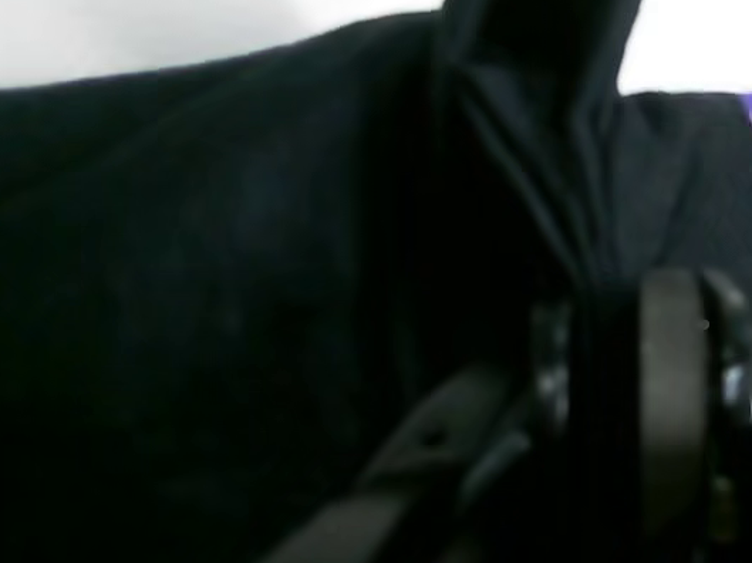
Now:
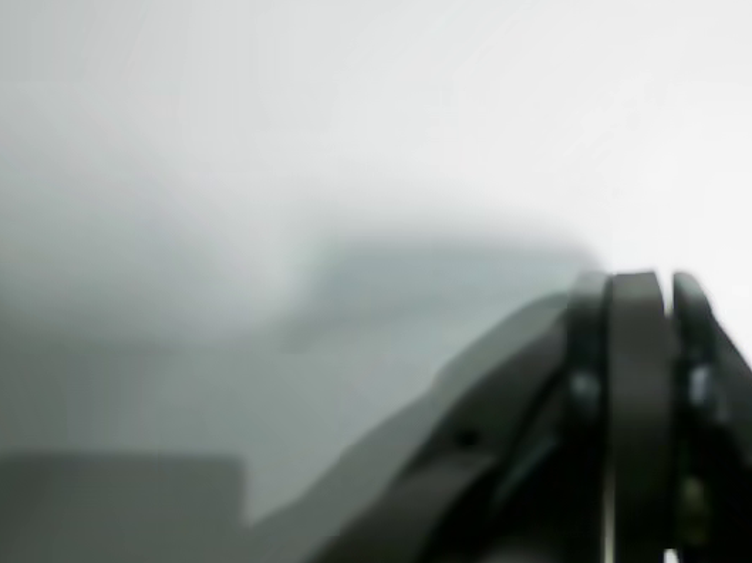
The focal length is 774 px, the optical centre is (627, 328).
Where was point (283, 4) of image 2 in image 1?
out of view
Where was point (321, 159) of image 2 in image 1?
out of view
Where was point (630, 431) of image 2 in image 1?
moved
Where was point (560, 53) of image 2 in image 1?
out of view
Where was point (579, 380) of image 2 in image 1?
on the gripper
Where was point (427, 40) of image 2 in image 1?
out of view
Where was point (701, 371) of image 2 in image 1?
on the gripper
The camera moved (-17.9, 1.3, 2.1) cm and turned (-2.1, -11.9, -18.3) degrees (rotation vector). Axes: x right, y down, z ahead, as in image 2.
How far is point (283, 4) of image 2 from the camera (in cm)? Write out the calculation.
Match in image 1: out of view, so can't triangulate
Estimated depth ≈ 12.2 cm
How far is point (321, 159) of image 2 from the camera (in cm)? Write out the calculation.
Match in image 1: out of view, so can't triangulate
Estimated depth ≈ 12.5 cm
